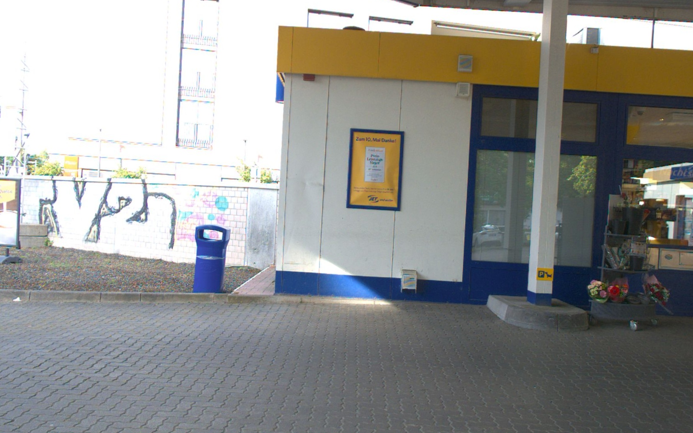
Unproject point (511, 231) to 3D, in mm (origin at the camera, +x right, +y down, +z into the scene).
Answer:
(2292, 196, 9345)

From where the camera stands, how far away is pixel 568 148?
30.5 feet

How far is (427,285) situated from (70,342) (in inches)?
183

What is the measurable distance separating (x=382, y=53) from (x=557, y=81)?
234cm

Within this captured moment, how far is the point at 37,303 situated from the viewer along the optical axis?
9.12m

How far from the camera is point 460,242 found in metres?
9.27

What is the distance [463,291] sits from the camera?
9.28m

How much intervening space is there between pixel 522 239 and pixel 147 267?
7.73 metres

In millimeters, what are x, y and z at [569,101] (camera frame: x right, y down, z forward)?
(3070, -1512, 9285)

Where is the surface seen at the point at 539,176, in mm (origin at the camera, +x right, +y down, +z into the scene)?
(2494, -496, 8714)

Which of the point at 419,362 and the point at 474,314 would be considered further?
the point at 474,314

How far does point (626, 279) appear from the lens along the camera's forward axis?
28.8 feet

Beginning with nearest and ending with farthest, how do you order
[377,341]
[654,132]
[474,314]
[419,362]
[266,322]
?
1. [419,362]
2. [377,341]
3. [266,322]
4. [474,314]
5. [654,132]

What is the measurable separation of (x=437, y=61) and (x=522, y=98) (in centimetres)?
127

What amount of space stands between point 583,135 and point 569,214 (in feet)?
3.50

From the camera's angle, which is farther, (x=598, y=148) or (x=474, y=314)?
(x=598, y=148)

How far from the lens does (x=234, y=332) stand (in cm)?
730

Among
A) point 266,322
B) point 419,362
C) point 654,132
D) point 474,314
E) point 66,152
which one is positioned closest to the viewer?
point 419,362

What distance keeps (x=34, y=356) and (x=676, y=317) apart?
7841mm

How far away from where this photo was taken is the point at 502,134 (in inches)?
368

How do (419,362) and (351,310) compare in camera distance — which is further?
(351,310)

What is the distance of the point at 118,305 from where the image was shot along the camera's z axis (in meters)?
9.02

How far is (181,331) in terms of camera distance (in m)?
7.42
